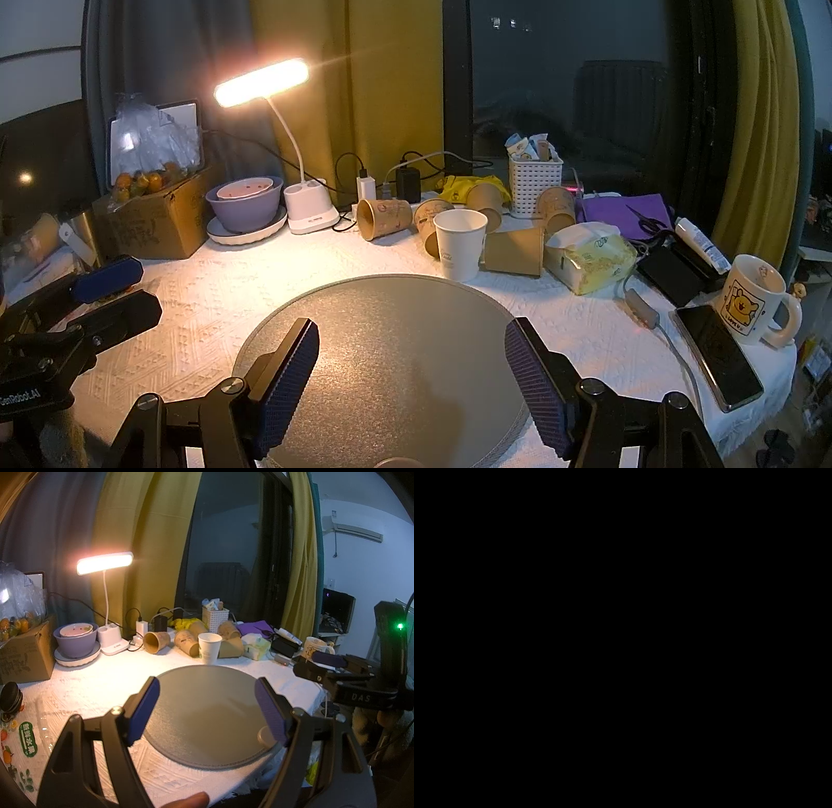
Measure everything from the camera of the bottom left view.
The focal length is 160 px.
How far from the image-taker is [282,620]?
45.70 inches

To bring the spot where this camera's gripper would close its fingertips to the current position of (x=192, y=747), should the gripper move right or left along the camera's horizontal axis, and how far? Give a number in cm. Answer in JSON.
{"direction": "left", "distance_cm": 2.1}

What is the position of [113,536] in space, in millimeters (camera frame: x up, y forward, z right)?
(323, 354, -290)

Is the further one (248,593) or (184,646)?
(248,593)

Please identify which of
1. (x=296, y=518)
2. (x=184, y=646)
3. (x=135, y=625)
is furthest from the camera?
(x=296, y=518)

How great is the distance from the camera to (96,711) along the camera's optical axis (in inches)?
9.23

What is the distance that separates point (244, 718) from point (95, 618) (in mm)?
547

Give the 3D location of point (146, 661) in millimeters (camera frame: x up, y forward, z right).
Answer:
(-67, 453, -178)

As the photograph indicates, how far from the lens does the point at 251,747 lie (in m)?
0.21

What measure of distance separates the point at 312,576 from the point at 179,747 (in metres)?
1.36

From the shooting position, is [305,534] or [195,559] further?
[305,534]

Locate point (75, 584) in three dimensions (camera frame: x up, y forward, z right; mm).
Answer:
(183, 366, -431)

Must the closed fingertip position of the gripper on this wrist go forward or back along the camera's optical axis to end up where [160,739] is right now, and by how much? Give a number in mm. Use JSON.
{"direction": "forward", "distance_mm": 85}

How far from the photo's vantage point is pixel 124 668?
1.309 ft

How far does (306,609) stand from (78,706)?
1.40m

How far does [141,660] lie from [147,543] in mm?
403

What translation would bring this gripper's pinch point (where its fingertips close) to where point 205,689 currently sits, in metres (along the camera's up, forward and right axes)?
(-0.083, 0.228, -0.001)

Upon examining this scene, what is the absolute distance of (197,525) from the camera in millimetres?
636

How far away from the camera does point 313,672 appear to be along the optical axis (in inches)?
5.62

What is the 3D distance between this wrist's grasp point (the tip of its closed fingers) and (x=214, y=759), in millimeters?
162

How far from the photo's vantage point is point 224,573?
91.1 cm

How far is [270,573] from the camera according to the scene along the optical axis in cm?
110.5

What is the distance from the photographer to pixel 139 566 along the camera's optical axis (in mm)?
481

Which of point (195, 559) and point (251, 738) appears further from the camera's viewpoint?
point (195, 559)

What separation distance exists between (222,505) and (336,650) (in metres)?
1.81

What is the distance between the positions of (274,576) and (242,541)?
0.39m

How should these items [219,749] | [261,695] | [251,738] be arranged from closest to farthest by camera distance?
1. [261,695]
2. [219,749]
3. [251,738]
